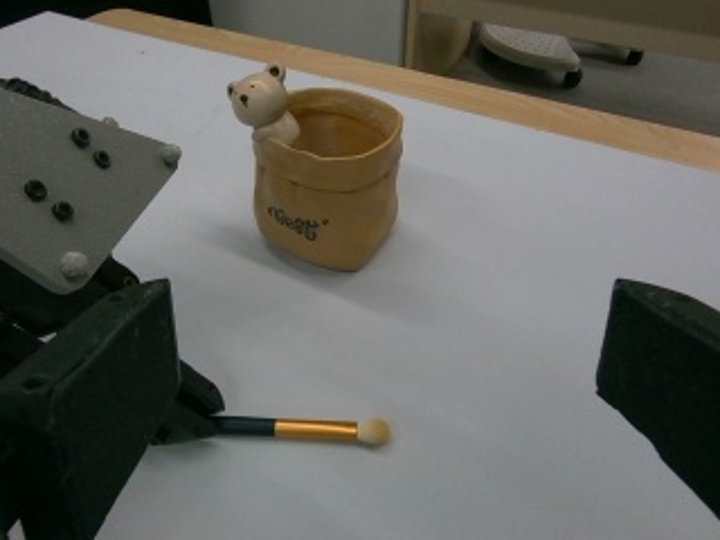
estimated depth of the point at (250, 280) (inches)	11
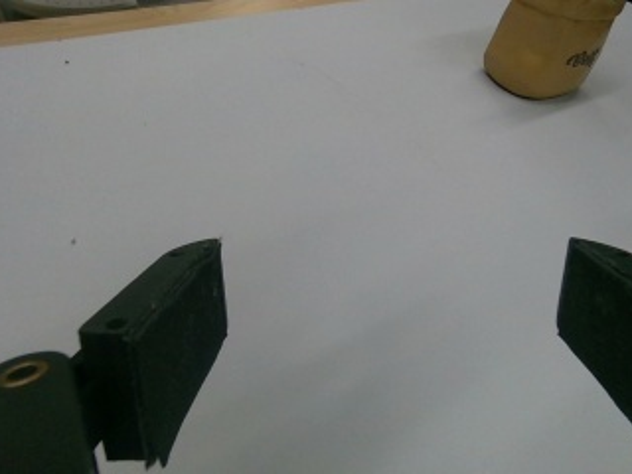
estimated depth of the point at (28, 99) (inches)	11
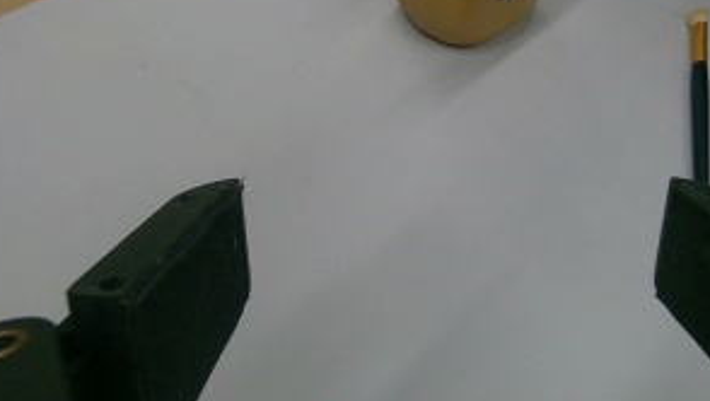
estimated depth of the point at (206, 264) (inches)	3
